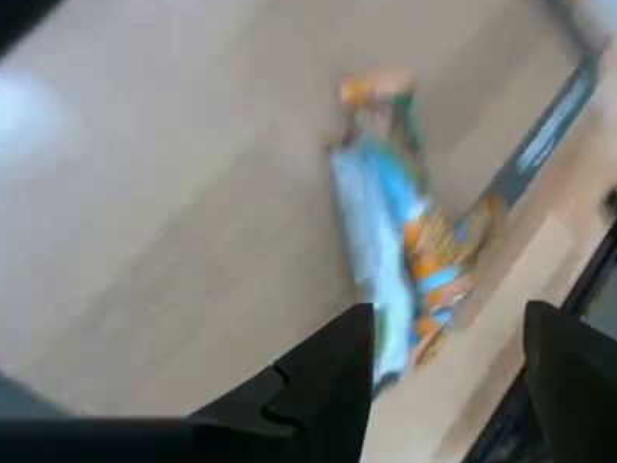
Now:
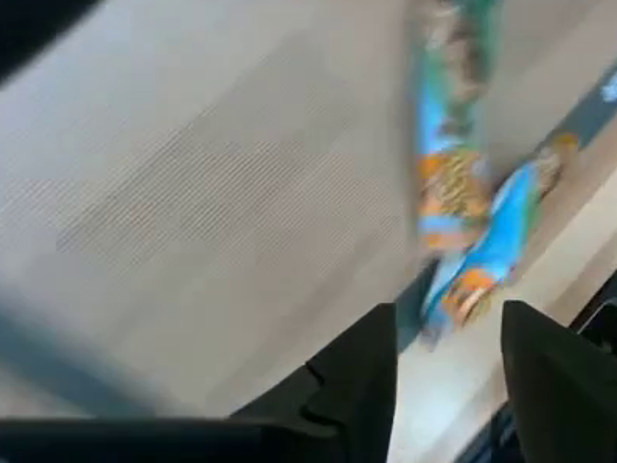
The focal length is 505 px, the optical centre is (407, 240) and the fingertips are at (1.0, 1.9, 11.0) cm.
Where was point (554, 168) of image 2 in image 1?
[482, 227]
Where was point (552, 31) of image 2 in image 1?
[467, 119]
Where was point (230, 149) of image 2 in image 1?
[199, 252]
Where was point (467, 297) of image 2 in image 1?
[419, 340]
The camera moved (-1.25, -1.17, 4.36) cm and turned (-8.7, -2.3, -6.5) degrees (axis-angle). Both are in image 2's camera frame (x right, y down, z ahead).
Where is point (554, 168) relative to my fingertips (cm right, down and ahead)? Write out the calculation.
In image 1: (482, 227)
Lens distortion: small
Corrected for the turn = (482, 227) rotated by (8.7, 2.3, 6.5) degrees = (510, 159)
Shift in x = 510 - 554 = -44 px
Pixels from centre = 510 - 407 = 103 px
Depth = (focal length * move right - pixels from centre * move ahead) / shift = (505 * (-1.25) - 103 * 4.36) / (-44) = (-631.25 - 449.08) / (-44) = -1080.33 / (-44) = 24.6 cm
Right of the camera = (x - centre x) * depth / focal length = (554 - 407) * 24.6 / 505 = 7.2 cm
Down from the camera = (y - centre y) * depth / focal length = (168 - 240) * 24.6 / 505 = -3.5 cm
From the fingertips = (right, down, depth) - fingertips = (7.2, -3.5, 24.6) - (1.0, 1.9, 11.0) = (6.2, -5.4, 13.6) cm
Between the fingers? no
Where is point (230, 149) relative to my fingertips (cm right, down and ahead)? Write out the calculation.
In image 1: (199, 252)
Lens distortion: small
Corrected for the turn = (199, 252) rotated by (8.7, 2.3, 6.5) degrees = (224, 153)
Shift in x = 224 - 230 = -6 px, too small to triangulate
Depth by eye: about 21.0 cm
Right of the camera = (x - centre x) * depth / focal length = (230 - 407) * 21.0 / 505 = -7.4 cm
Down from the camera = (y - centre y) * depth / focal length = (149 - 240) * 21.0 / 505 = -3.8 cm
From the fingertips = (right, down, depth) - fingertips = (-7.4, -3.8, 21.0) - (1.0, 1.9, 11.0) = (-8.4, -5.7, 10.0) cm
Between the fingers? no
